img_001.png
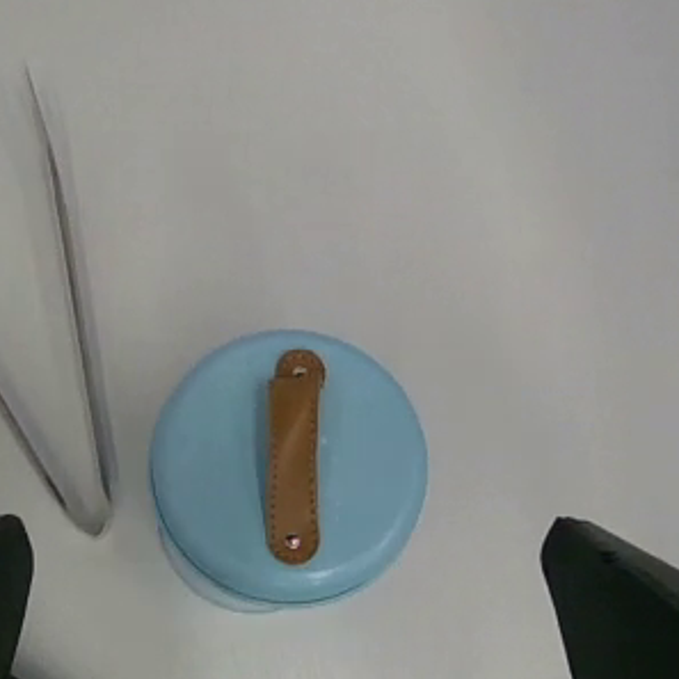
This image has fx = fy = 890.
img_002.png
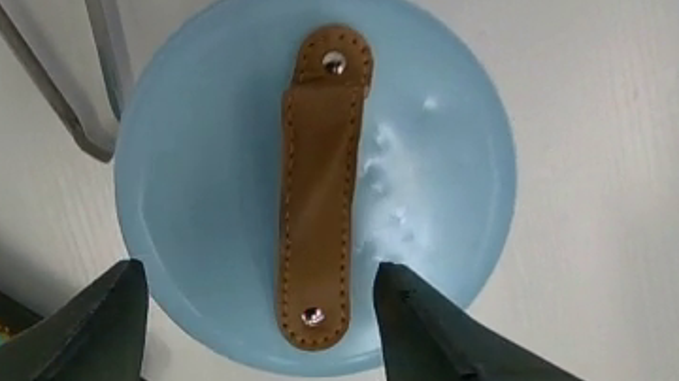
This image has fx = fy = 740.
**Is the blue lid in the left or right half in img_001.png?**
left

